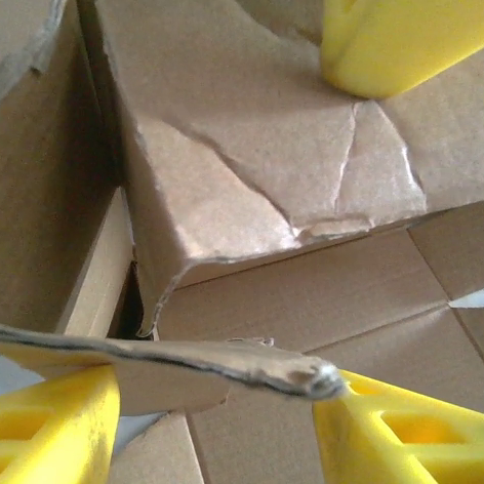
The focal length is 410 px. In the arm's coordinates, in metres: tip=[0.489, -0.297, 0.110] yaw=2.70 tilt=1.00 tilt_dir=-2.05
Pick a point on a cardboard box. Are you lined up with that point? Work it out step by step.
Cardboard box: at (255, 163)
Spot straight below the gripper: (204, 430)
Offset right in the picture ≈ 0.002 m
Offset up in the picture ≈ 0.021 m
Picture right, in the arm's axes = (cos(yaw), sin(yaw)) = (cos(2.70), sin(2.70)) = (-0.904, 0.427)
Picture up, in the arm's axes = (-sin(yaw), cos(yaw)) = (-0.427, -0.904)
Move = offset right · picture right + offset up · picture up = 0.002 · (-0.904, 0.427) + 0.021 · (-0.427, -0.904) = (-0.011, -0.018) m
Goal = tip + move = (0.489, -0.297) + (-0.011, -0.018) = (0.478, -0.315) m
Distance to move = √((-0.011)² + (-0.018)²) = 0.021 m
Lined up (within 0.02 m)? 0.021 ≥ 0.02, so no
